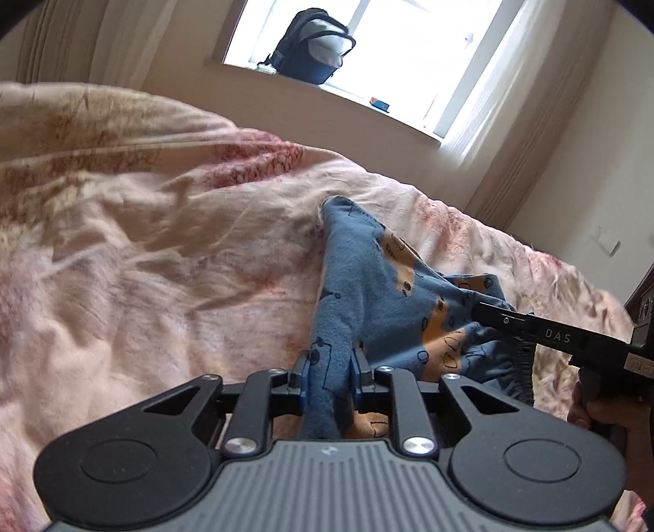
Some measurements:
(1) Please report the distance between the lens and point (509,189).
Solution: About 1.430 metres.
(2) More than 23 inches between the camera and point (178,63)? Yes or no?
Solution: Yes.
